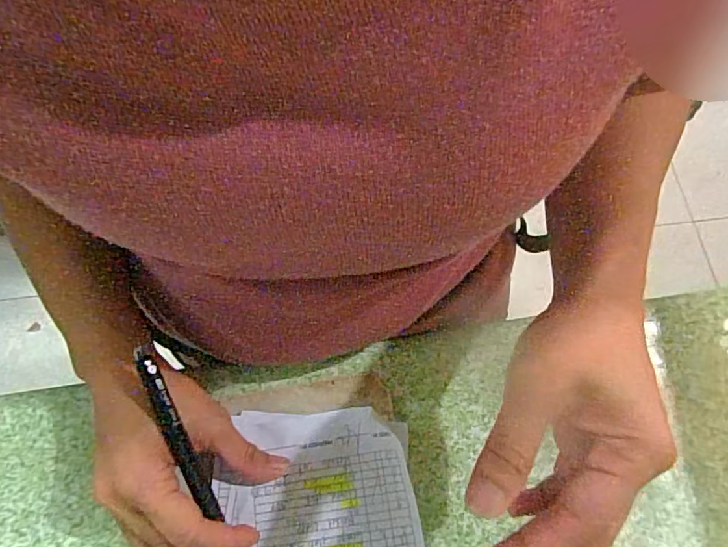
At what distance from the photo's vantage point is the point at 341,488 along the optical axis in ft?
1.004

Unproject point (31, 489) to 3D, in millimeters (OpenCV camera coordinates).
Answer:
(-206, 134, 318)

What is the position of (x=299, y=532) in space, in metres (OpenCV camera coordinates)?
(-0.039, 0.154, 0.301)

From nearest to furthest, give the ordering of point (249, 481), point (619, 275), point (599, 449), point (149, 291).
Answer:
point (599, 449), point (619, 275), point (149, 291), point (249, 481)

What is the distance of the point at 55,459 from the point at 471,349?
0.911ft

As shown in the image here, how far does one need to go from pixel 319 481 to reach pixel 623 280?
20.7 centimetres

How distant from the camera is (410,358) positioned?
34.5 centimetres

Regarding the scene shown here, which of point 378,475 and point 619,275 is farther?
point 378,475

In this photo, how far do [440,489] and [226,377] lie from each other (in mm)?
156

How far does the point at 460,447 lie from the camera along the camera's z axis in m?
0.324

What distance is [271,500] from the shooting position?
307mm

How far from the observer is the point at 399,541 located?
0.291 m

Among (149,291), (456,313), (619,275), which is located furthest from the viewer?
(456,313)

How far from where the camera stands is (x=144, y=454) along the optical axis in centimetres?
26.1

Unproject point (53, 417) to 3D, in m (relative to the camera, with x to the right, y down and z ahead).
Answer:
(-0.201, 0.094, 0.334)

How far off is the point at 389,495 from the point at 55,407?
0.738ft

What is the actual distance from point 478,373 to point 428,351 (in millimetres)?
37

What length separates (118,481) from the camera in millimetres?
255

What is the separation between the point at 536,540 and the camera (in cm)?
19.2

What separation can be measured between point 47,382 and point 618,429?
121.3cm

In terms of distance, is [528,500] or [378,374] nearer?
[528,500]

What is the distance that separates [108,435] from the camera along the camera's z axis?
27.3cm
